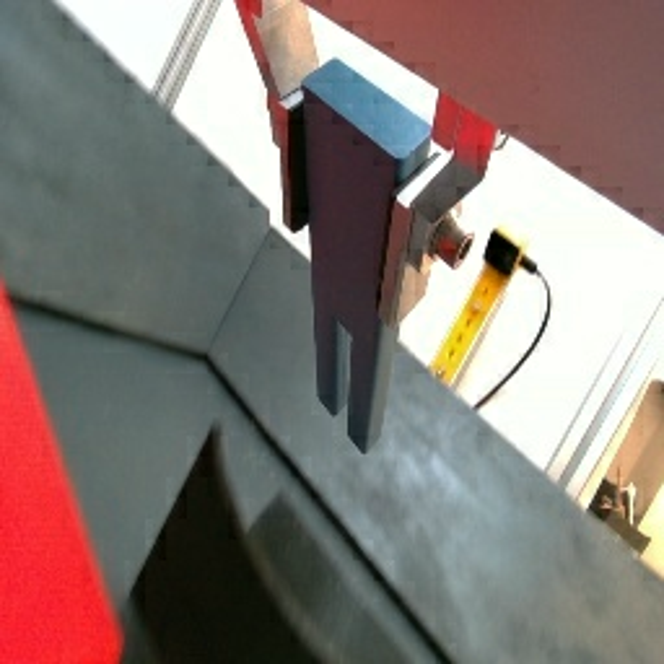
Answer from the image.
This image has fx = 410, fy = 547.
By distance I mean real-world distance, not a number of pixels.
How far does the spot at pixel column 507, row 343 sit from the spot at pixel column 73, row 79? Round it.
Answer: 56 centimeters
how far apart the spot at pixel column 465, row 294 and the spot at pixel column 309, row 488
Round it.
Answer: 35 centimeters
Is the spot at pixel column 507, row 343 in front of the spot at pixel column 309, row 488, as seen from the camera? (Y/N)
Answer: N
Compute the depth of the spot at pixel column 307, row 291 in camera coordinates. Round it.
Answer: 56 centimeters
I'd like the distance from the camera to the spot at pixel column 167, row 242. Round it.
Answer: 44 centimeters
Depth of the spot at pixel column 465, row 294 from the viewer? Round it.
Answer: 61 centimeters
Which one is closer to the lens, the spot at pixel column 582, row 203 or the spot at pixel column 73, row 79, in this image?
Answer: The spot at pixel column 73, row 79
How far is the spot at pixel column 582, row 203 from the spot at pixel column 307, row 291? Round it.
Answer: 40 centimeters
